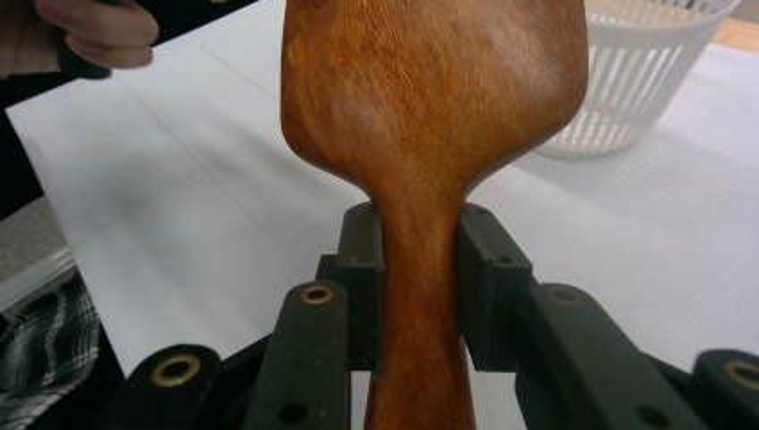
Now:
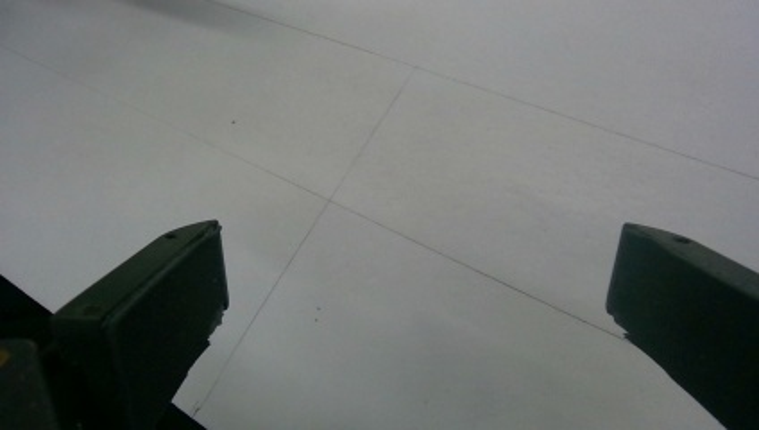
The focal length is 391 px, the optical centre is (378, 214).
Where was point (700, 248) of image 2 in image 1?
on the gripper
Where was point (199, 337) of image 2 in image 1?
on the gripper
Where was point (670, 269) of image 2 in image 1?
on the gripper
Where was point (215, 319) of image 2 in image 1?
on the gripper
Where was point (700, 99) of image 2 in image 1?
out of view
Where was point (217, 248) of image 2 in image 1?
on the gripper
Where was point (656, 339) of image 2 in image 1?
on the gripper
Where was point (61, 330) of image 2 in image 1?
on the gripper
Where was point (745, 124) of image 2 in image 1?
out of view
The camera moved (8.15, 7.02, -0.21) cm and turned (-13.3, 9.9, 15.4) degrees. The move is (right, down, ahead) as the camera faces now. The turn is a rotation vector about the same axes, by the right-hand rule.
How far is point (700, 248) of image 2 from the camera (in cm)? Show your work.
In image 1: it moves with the camera, so can't triangulate
Estimated depth: about 7.7 cm
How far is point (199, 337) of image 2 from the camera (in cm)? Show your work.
In image 1: it moves with the camera, so can't triangulate
Estimated depth: about 7.9 cm
